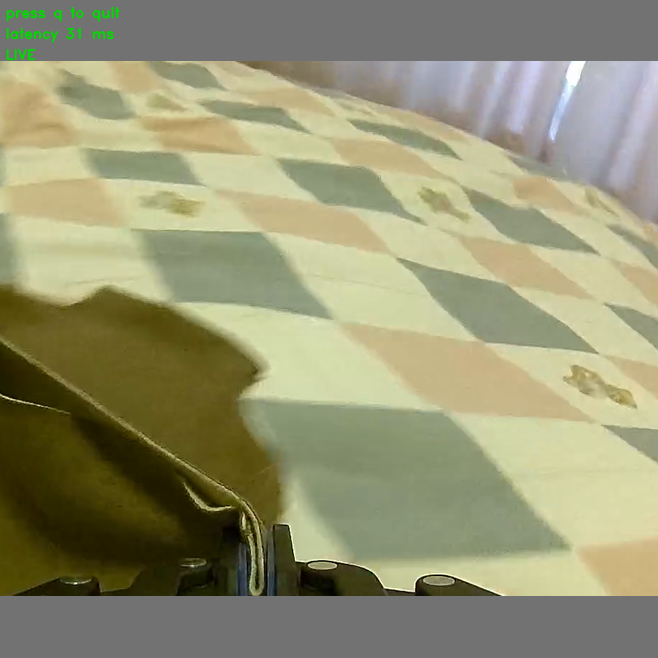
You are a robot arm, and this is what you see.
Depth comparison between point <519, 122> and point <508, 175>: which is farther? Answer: point <519, 122>
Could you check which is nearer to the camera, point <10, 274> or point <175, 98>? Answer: point <10, 274>
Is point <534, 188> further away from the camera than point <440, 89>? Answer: No.
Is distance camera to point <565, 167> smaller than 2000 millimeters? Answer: Yes.
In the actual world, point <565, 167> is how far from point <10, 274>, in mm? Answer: 1478
